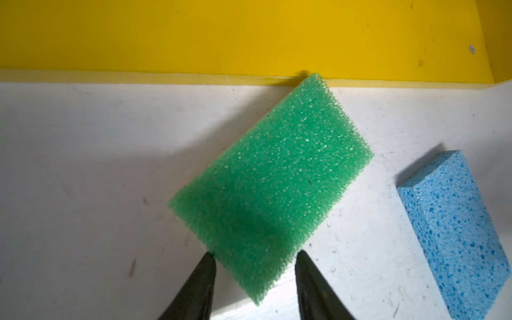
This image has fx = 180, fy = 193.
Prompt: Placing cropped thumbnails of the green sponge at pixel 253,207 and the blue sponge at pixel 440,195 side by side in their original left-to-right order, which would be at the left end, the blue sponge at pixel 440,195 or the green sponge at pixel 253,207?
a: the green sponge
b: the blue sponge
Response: a

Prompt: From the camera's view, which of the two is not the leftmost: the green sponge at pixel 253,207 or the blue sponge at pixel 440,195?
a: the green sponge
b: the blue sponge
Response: b

